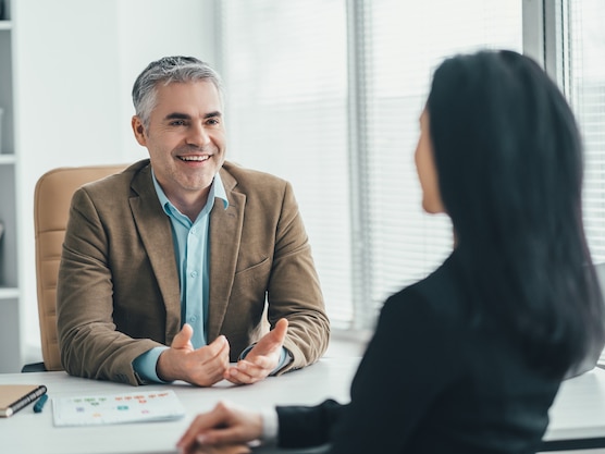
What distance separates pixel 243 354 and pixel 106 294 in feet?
1.21

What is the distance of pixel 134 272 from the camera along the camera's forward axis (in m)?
2.20

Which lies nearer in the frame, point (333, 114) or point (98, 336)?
point (98, 336)

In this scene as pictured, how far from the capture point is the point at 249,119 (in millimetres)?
3975

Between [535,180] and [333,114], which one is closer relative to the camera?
[535,180]

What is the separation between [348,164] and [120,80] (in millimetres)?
988

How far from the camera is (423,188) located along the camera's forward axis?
1.25 meters

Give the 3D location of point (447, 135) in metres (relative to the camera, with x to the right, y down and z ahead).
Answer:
(0.18, -0.11, 1.13)

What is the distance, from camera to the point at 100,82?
3585 millimetres

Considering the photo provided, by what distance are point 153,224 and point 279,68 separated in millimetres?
1726

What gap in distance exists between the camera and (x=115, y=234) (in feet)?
7.23

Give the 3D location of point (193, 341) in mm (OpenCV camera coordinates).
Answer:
(-280, 293, 2299)

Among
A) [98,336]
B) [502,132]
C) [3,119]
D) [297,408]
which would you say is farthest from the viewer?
[3,119]

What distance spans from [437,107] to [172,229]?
49.3 inches

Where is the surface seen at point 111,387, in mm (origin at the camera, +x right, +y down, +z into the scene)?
(-395, 331, 1855)

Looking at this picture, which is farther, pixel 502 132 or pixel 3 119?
pixel 3 119

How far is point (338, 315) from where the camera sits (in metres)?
3.65

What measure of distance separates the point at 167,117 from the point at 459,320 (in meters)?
1.38

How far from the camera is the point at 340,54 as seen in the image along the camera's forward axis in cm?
357

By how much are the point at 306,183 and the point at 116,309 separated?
5.36 feet

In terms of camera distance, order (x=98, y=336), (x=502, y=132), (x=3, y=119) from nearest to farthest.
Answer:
(x=502, y=132)
(x=98, y=336)
(x=3, y=119)

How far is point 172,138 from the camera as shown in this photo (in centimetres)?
231

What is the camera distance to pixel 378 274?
11.5 ft
